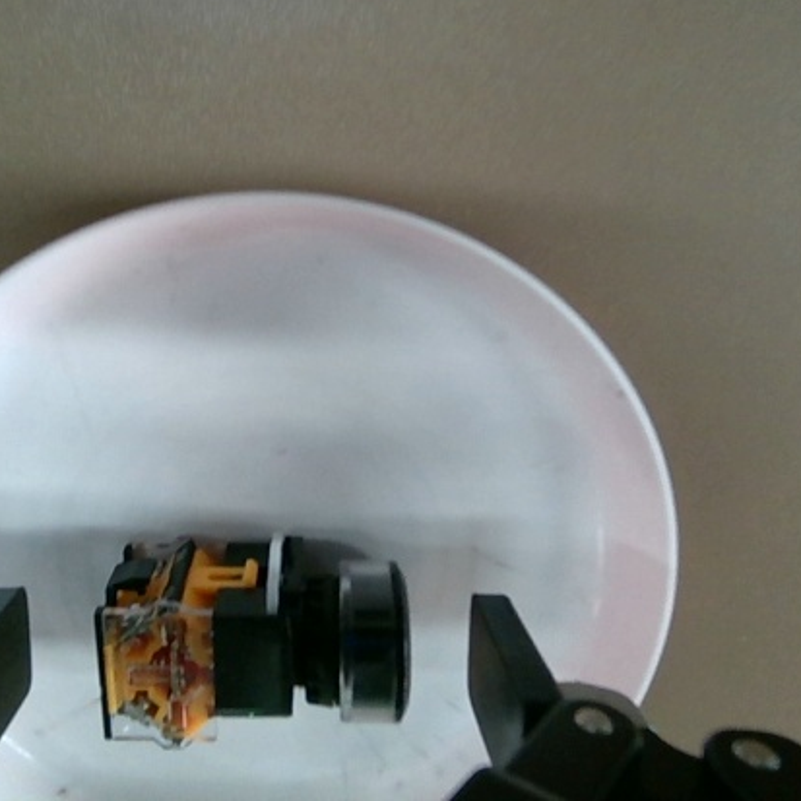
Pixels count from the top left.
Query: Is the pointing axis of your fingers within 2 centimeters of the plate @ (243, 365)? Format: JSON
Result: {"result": false}
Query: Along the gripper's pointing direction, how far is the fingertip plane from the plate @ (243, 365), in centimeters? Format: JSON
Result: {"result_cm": 1.2}
